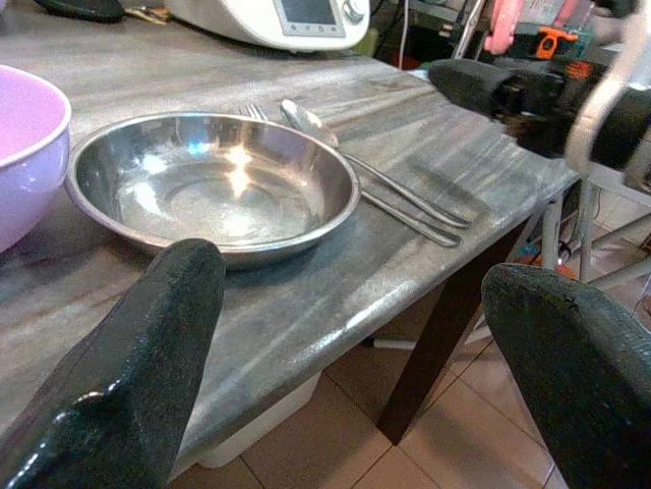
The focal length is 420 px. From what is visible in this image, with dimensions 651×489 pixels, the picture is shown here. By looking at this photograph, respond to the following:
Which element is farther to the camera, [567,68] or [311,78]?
[311,78]

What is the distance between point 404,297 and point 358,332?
4.0 cm

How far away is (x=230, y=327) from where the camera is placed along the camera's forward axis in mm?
189

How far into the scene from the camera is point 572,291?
7.7cm

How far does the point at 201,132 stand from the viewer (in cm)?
28.0

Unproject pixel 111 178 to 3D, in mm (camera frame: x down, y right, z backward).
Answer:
(-36, -118, -223)

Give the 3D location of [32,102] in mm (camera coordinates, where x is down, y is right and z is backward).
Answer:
(-72, -149, -206)

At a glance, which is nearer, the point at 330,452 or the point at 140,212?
the point at 140,212

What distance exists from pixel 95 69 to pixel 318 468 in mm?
798

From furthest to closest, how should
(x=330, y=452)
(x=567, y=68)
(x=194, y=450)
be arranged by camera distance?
(x=330, y=452) → (x=567, y=68) → (x=194, y=450)

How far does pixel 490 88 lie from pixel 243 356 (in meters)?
0.218

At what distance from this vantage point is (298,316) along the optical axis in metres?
0.202

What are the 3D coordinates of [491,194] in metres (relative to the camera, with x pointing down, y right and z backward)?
(-0.044, 0.137, -0.353)

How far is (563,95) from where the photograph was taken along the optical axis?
238mm

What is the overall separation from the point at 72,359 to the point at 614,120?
265 mm

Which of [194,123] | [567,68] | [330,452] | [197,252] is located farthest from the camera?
[330,452]

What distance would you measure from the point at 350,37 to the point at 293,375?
59.3cm

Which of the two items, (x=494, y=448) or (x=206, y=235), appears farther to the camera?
(x=494, y=448)

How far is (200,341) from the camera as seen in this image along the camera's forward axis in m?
0.087

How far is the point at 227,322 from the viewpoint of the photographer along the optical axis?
7.51 inches

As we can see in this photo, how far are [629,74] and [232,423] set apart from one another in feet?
0.857

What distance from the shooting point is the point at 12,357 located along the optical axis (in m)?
0.159

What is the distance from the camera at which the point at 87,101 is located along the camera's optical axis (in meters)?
0.347
